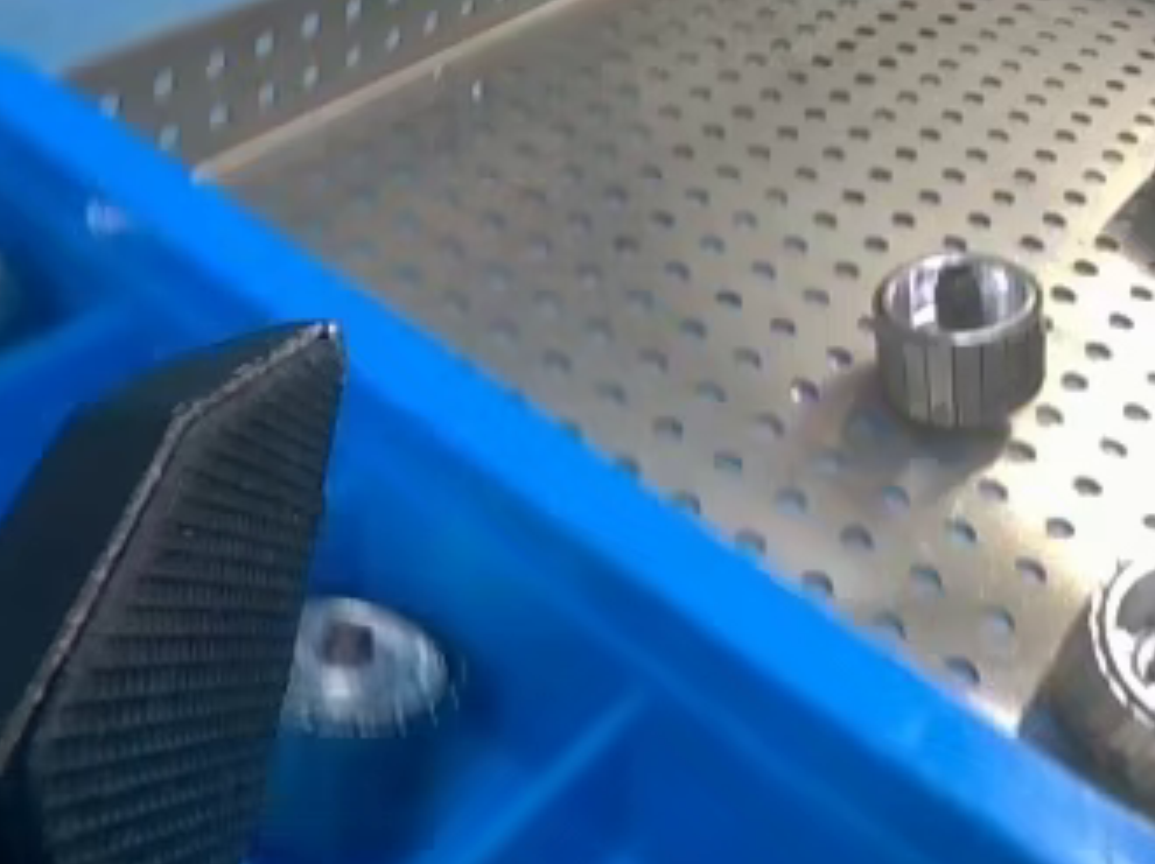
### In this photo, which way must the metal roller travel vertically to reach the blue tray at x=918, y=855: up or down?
down

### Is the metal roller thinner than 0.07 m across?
yes

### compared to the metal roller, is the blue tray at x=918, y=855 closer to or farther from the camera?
closer

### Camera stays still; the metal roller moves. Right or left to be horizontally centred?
left

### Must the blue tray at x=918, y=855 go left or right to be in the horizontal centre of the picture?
left

